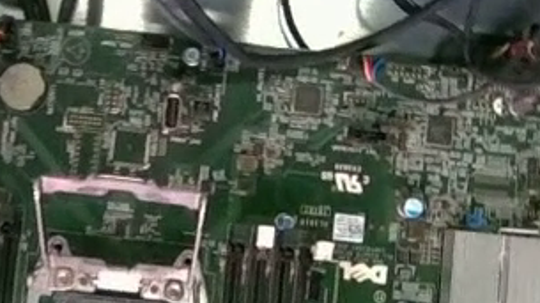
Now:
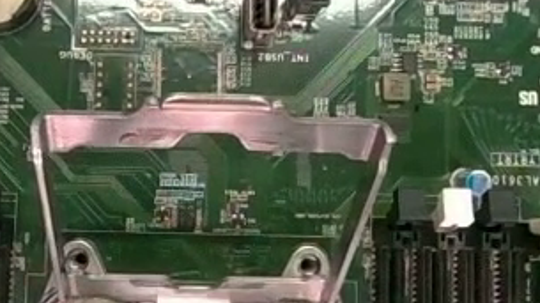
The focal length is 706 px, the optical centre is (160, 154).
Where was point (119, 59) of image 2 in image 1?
[90, 134]
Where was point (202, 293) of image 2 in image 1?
[124, 271]
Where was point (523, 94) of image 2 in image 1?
[324, 173]
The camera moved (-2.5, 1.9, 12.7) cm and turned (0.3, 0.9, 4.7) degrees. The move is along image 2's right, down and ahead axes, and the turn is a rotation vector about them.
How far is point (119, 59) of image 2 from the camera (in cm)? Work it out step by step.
Match in image 1: (90, 134)
Lens distortion: small
With the camera's turn undone = (90, 134) rotated by (-0.3, -0.9, -4.7) degrees = (78, 144)
Shift in y = 144 − 59 = 85 px
Pixels from centre = 144 − 154 = -10 px
Depth = (focal length × move down − pixels from centre × move ahead) ÷ shift = (706 × 1.9 − (-10) × 12.7) ÷ 85 = (1341.4 − (-127)) ÷ 85 = 1468.4 ÷ 85 = 17.3 cm
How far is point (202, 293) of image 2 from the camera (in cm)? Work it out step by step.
Match in image 1: (124, 271)
Lens distortion: small
With the camera's turn undone = (124, 271) rotated by (-0.3, -0.9, -4.7) degrees = (123, 278)
Shift in x = 123 − 202 = -79 px
Pixels from centre = 123 − 160 = -37 px
Depth = (focal length × move right − pixels from centre × move ahead) ÷ shift = (706 × (-2.5) − (-37) × 12.7) ÷ (-79) = (-1765 − (-469.9)) ÷ (-79) = -1295.1 ÷ (-79) = 16.4 cm
